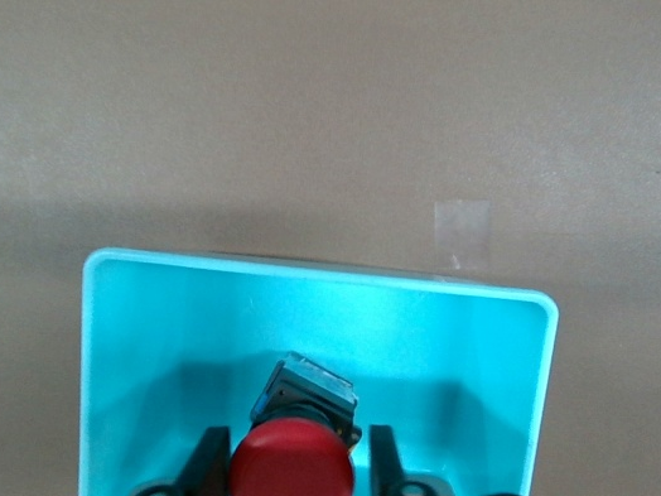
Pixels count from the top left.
Give an estimate of the distance between the red button at (294, 480) and the spot at pixel (633, 446). Roughly is fine.
About 169 mm.

Is the cyan box at (302, 269) more remote from the camera than the red button at (294, 480)? Reply YES or NO.
YES.

Relative to the camera, is the spot at pixel (109, 350) nearer than the spot at pixel (201, 347)? Reply YES or NO.
YES.

Does the spot at pixel (319, 157) fall at a range of less than 300 mm from the camera? Reply YES or NO.
YES.

What is the depth value of the spot at pixel (633, 446)? Roughly is fine.
About 222 mm.

